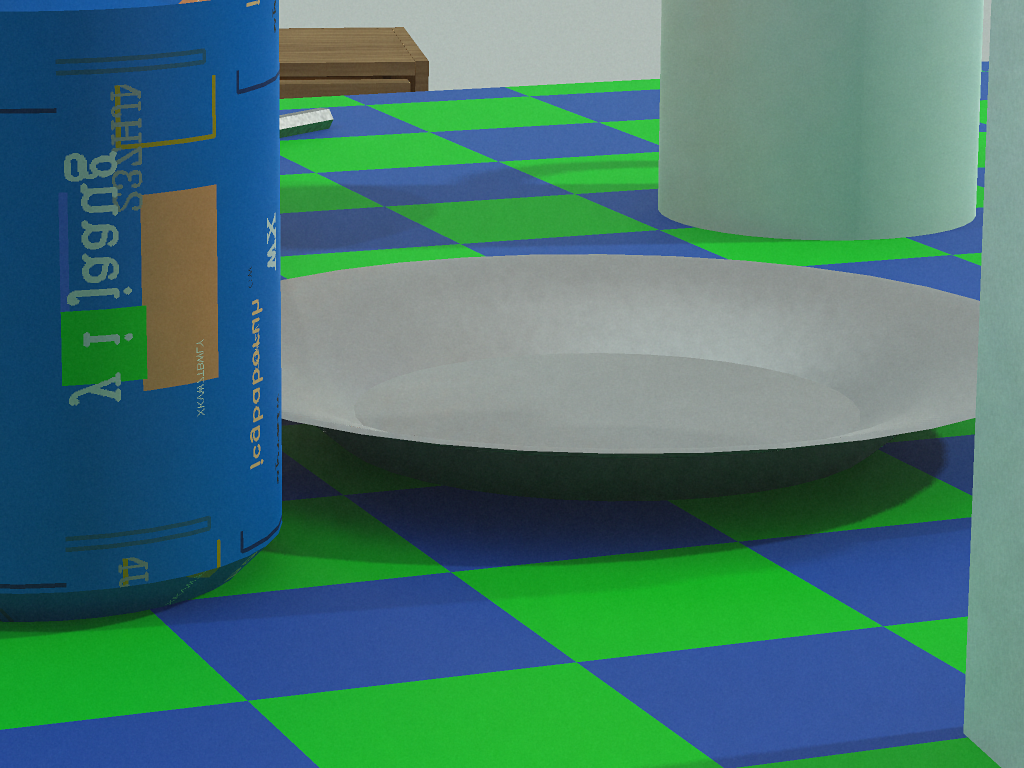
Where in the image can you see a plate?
(621, 371)

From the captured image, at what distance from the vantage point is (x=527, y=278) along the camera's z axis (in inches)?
27.50

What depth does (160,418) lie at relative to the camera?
1.700ft

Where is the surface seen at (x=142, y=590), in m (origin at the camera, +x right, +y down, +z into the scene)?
(-0.053, 0.030, 0.524)

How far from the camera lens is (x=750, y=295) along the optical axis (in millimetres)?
690

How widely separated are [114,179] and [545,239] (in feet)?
1.010

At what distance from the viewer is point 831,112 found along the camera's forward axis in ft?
2.635

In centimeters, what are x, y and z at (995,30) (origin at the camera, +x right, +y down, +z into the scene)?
(6.0, -4.4, 45.6)

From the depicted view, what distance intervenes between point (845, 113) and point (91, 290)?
1.069 feet

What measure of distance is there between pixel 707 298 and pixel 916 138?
0.445 feet

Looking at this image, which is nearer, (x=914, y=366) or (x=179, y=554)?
(x=179, y=554)

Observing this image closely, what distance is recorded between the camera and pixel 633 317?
687 mm

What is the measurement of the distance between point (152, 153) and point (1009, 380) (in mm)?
128

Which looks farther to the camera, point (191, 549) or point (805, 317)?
point (805, 317)

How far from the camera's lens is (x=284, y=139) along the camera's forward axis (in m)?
0.937

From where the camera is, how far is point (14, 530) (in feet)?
1.689

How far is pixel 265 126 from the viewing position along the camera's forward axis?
1.735 feet

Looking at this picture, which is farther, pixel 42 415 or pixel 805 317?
pixel 805 317
